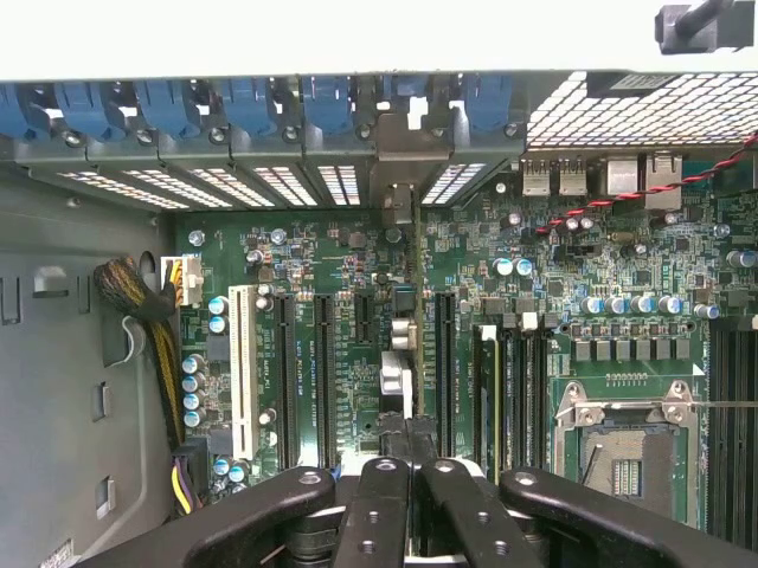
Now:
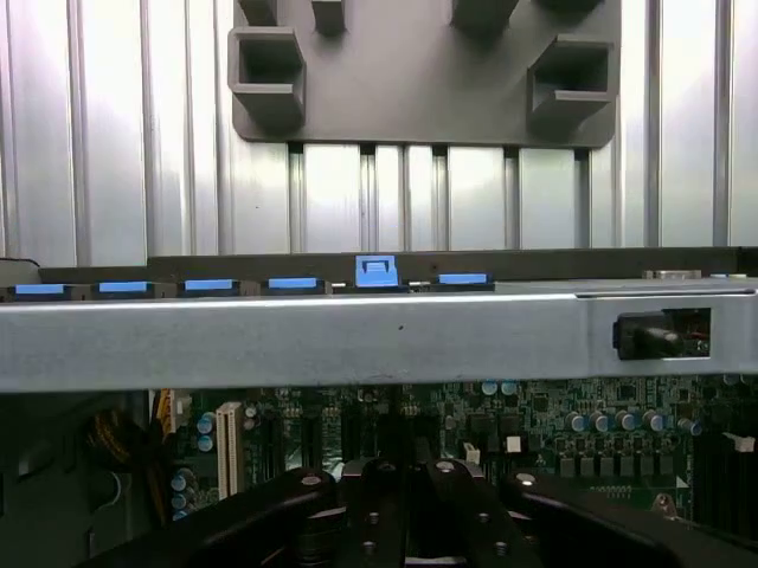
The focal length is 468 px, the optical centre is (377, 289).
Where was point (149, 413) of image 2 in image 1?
[161, 281]
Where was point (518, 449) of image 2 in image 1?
[534, 325]
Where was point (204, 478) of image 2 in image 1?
[215, 363]
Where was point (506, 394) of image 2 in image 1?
[522, 274]
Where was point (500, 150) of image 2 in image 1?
hidden
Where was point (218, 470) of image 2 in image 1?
[230, 350]
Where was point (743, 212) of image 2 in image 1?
out of view
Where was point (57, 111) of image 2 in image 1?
out of view
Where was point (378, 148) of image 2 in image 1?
hidden
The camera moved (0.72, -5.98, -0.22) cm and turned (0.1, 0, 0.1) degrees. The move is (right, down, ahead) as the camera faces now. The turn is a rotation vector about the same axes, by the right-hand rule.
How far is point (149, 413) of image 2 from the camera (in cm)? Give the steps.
Match in image 1: (161, 281)
Lens distortion: small
Corrected for the turn = (161, 281) rotated by (-0.1, 0, -0.1) degrees = (161, 282)
Parallax in y = 282 − 413 = -131 px
Pixels from centre = 282 − 289 = -7 px
Depth = (focal length × move down − pixels from centre × move ahead) ÷ parallax = (468 × (-5.98) − (-7) × (-0.22)) ÷ (-131) = (-2798.64 − 1.54) ÷ (-131) = -2800.18 ÷ (-131) = 21.4 cm
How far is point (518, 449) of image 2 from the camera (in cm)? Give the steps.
Match in image 1: (534, 325)
Lens distortion: small
Corrected for the turn = (534, 325) rotated by (-0.1, 0, -0.1) degrees = (534, 326)
Parallax in y = 326 − 449 = -123 px
Pixels from centre = 326 − 289 = 37 px
Depth = (focal length × move down − pixels from centre × move ahead) ÷ parallax = (468 × (-5.98) − 37 × (-0.22)) ÷ (-123) = (-2798.64 − (-8.14)) ÷ (-123) = -2790.5 ÷ (-123) = 22.7 cm
